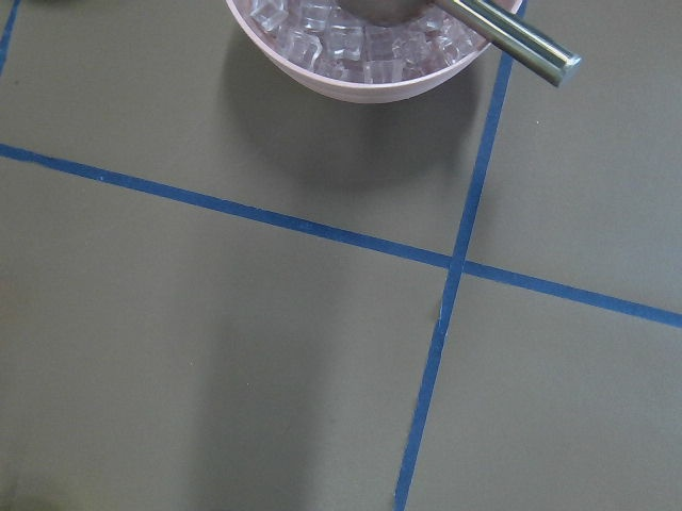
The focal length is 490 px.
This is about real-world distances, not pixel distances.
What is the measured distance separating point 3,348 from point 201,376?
0.519 ft

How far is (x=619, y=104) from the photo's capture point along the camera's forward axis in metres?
0.391

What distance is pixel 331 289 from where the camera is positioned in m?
0.383

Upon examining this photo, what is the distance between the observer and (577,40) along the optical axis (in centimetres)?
39.6

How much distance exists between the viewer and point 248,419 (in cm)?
37.6

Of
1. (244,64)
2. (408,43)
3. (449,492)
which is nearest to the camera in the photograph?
(408,43)

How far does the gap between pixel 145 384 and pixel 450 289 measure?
246 millimetres

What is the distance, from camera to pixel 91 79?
40.2 cm

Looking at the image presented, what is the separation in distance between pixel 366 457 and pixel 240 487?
9.8 cm

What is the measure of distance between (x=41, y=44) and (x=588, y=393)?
51.8 cm

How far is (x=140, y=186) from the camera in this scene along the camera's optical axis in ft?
1.289

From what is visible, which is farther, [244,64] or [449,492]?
[244,64]

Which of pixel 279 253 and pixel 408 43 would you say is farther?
pixel 279 253

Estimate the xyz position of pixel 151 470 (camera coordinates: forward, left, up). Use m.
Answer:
(0.374, 0.145, -0.165)

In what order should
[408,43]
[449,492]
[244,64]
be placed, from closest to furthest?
[408,43], [449,492], [244,64]

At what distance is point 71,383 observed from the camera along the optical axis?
38.1 cm

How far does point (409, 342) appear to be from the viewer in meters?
0.379

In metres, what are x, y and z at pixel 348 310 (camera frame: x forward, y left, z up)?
(0.382, -0.005, -0.044)

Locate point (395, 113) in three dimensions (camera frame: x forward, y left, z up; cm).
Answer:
(39.5, -4.3, 11.3)

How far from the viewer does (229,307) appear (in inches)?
15.10

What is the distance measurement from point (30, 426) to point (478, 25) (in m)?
0.427

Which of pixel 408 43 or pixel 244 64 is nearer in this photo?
pixel 408 43

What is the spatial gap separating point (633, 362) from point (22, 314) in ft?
1.554
